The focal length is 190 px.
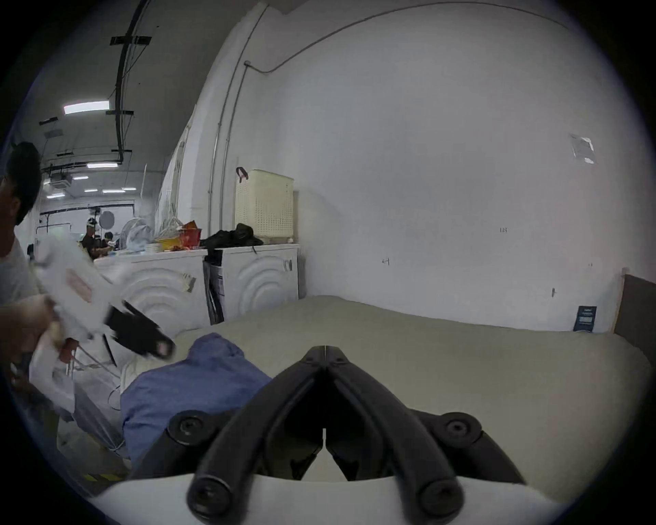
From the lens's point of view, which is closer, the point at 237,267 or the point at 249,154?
the point at 237,267

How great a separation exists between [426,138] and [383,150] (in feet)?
0.890

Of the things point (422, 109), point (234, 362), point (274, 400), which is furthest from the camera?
point (422, 109)

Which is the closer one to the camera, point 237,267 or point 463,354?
point 463,354

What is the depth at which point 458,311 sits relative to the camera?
839mm

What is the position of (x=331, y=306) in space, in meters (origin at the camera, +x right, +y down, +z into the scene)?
(0.021, 0.247, 1.088)

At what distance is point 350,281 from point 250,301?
62.7 cm

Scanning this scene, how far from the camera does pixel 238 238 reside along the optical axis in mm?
1017

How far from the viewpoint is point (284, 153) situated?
1.510 m

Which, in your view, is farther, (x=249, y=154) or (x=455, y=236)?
(x=249, y=154)

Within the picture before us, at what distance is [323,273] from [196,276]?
32.72 inches

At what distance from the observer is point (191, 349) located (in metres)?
0.501

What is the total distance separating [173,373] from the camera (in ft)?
1.221

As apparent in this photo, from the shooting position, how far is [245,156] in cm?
173.8

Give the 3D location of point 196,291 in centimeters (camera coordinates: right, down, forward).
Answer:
(-62.3, 13.4, 77.5)

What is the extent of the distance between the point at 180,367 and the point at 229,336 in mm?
262

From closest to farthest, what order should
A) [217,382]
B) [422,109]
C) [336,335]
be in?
[217,382] < [336,335] < [422,109]

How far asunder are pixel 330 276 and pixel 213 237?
79.7 cm

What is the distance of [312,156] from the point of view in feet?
4.355

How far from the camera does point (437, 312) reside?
909mm

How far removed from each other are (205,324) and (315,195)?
1.086 m

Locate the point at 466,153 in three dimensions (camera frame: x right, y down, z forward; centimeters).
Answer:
(71.1, -56.1, 72.5)

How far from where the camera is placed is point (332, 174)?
1235 millimetres
